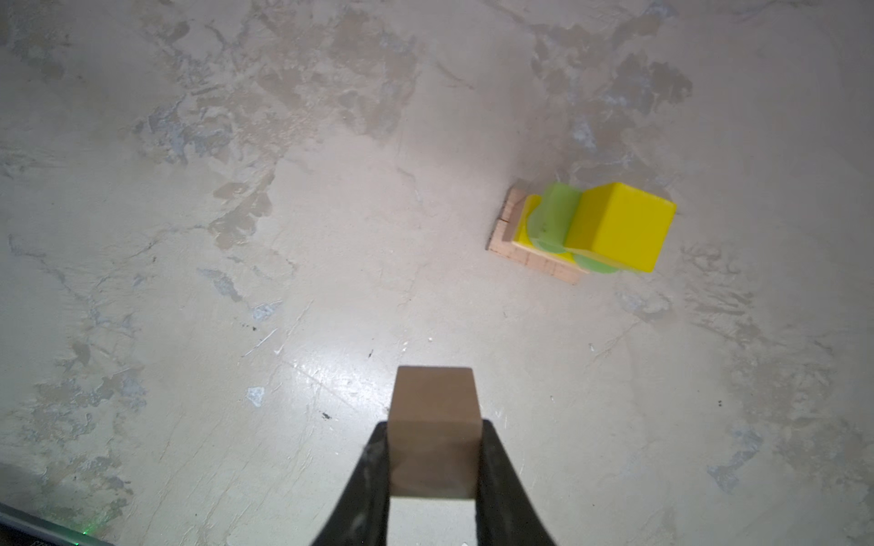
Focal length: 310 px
Q1. With the gripper opened to 10 mm, will the tan cube at pixel [435, 419] fit between the fingers?
[a] No [b] Yes
A1. [a]

Q2. Which of these two is further from the camera: the yellow cube at pixel [620, 222], the tan cube at pixel [435, 419]?
[a] the tan cube [b] the yellow cube
A2. [b]

